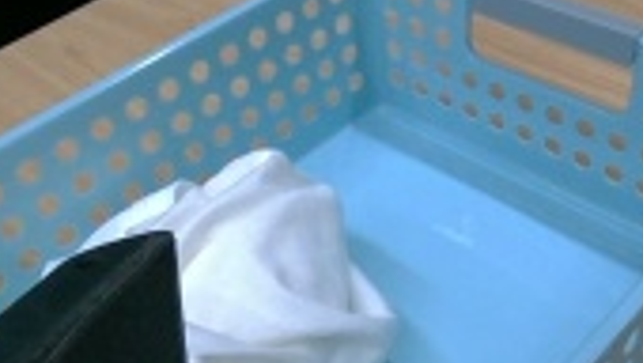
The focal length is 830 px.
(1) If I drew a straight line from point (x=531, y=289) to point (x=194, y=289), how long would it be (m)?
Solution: Around 0.130 metres, point to point.
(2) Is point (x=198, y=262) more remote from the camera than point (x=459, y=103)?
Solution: No
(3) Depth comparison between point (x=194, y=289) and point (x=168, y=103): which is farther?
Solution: Point (x=168, y=103) is the farther one.
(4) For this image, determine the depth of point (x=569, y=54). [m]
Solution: Estimated at 0.420 metres.
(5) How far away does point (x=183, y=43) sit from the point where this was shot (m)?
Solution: Close to 0.328 metres.
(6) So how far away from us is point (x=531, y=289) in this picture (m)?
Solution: Maybe 0.308 metres.
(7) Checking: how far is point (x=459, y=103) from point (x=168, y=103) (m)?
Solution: Approximately 0.125 metres.
